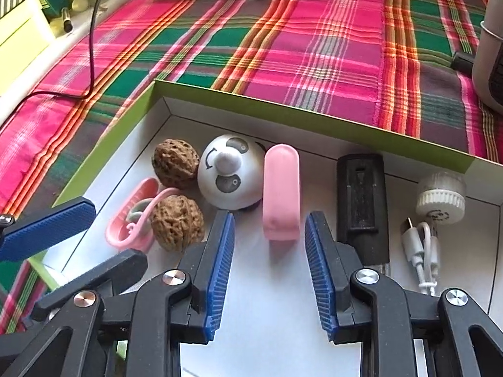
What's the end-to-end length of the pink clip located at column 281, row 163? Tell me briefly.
close to 4.8 cm
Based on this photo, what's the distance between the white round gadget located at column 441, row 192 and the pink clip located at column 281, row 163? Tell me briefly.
Just about 8.1 cm.
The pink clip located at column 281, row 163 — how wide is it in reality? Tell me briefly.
Probably around 1.7 cm.
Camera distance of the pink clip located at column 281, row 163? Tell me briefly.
Around 15.0 cm.
